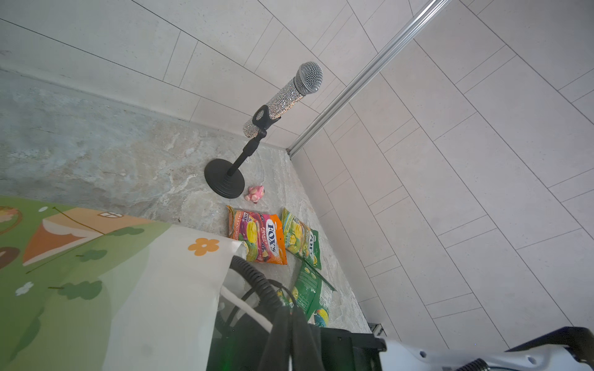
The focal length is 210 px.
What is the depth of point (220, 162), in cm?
57.1
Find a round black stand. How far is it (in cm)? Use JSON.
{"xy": [225, 184], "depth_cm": 54.5}
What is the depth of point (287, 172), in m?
0.824
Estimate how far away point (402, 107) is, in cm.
68.1
